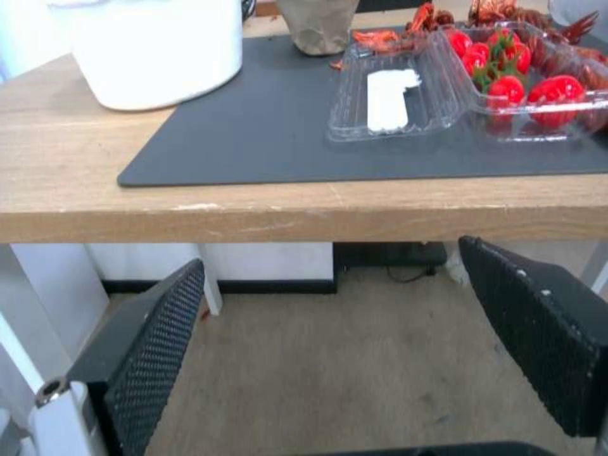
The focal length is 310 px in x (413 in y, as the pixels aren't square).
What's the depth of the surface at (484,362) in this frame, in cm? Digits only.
92.2
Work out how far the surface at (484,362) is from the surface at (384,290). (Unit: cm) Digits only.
35.1
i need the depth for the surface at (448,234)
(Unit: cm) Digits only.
19.7
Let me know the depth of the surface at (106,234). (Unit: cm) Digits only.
23.2
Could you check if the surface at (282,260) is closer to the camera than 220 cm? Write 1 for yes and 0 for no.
1
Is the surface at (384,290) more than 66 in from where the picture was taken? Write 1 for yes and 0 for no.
0
